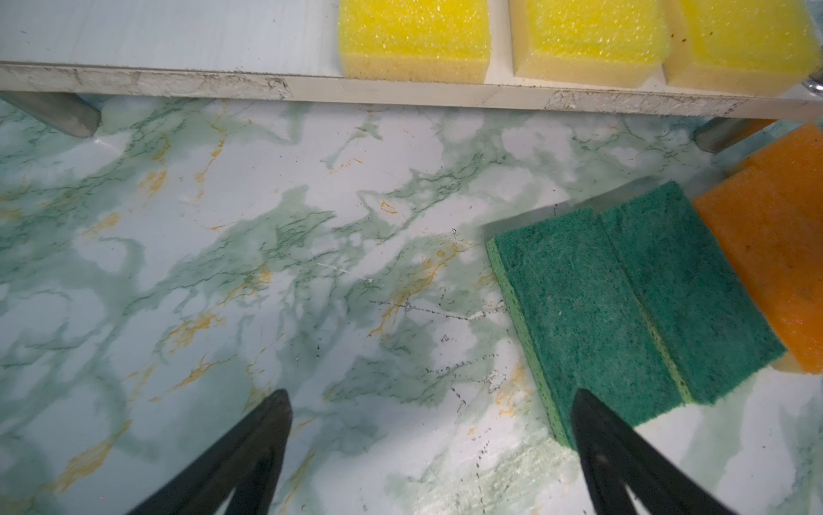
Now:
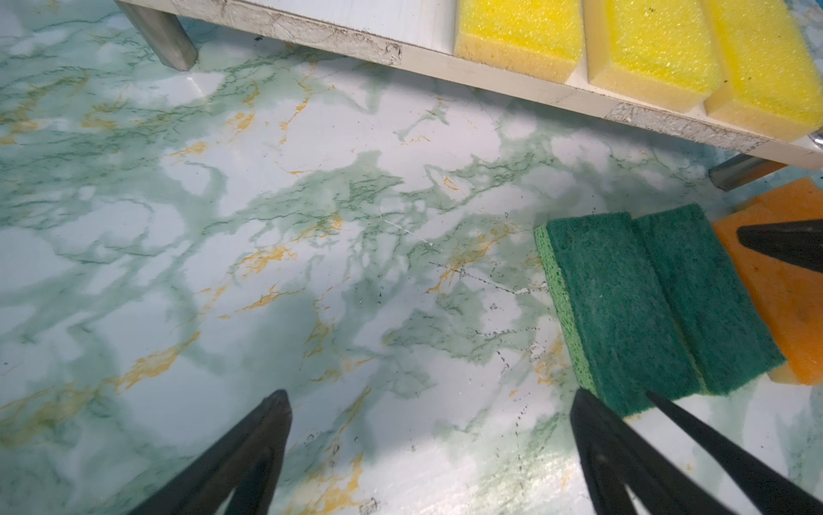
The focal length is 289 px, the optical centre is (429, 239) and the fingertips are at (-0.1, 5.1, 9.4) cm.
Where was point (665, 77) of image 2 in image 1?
[600, 55]
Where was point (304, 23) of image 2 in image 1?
[168, 76]
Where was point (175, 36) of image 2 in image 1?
[63, 105]
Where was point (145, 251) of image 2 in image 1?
[67, 343]
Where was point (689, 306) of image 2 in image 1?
[665, 307]
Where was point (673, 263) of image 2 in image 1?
[646, 259]
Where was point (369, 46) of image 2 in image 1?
[249, 85]
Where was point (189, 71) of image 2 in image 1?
[93, 136]
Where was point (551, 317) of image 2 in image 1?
[511, 339]
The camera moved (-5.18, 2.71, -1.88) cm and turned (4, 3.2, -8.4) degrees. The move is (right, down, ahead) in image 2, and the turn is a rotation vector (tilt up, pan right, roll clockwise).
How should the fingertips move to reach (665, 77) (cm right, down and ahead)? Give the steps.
Same point in image 1: (600, 55)
Lens distortion: small
With the camera's turn undone = (600, 55) rotated by (-4, -3.2, 8.4) degrees = (595, 111)
Parallax in x = 595 − 665 = -70 px
Pixels from centre = 595 − 429 = 166 px
Depth = (focal length × move right − pixels from centre × move ahead) ÷ parallax = (289 × (-5.18) − 166 × (-1.88)) ÷ (-70) = (-1497.02 − (-312.08)) ÷ (-70) = -1184.94 ÷ (-70) = 16.9 cm
Right of the camera ≈ 13.8 cm
Down from the camera ≈ -8.8 cm
From the fingertips = (right, down, depth) − fingertips = (13.8, -8.8, 16.9) − (-0.1, 5.1, 9.4) = (13.9, -13.9, 7.5) cm
Would the fingertips close on that exact spot? no
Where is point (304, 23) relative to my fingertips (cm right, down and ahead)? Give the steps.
Same point in image 1: (168, 76)
Lens distortion: small
With the camera's turn undone = (168, 76) rotated by (-4, -3.2, 8.4) degrees = (175, 57)
Parallax in x = 175 − 304 = -129 px
Pixels from centre = 175 − 429 = -254 px
Depth = (focal length × move right − pixels from centre × move ahead) ÷ parallax = (289 × (-5.18) − (-254) × (-1.88)) ÷ (-129) = (-1497.02 − 477.52) ÷ (-129) = -1974.54 ÷ (-129) = 15.3 cm
Right of the camera ≈ -6.7 cm
Down from the camera ≈ -10.7 cm
From the fingertips = (right, down, depth) − fingertips = (-6.7, -10.7, 15.3) − (-0.1, 5.1, 9.4) = (-6.6, -15.8, 5.9) cm
Would the fingertips close on that exact spot? no
